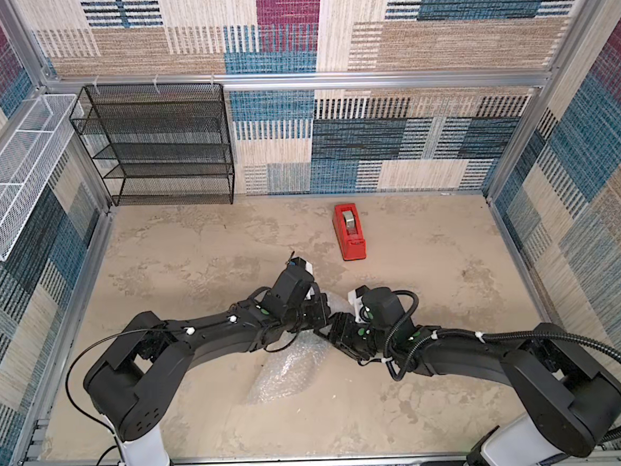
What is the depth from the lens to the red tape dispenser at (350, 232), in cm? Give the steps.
Actual span ≈ 16.5 cm
Edges: (342, 202), (357, 261)
Span in the image = sqrt((357 - 342)^2 + (261 - 202)^2) = 61 px
Focal length ≈ 400 px
Depth = focal length * actual span / span in the image = 400 * 16.5 / 61 = 108.2 cm
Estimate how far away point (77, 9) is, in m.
0.837
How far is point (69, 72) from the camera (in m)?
0.945
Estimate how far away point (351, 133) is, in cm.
110.6
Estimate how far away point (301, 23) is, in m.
0.868
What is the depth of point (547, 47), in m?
0.919
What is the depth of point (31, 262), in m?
0.911
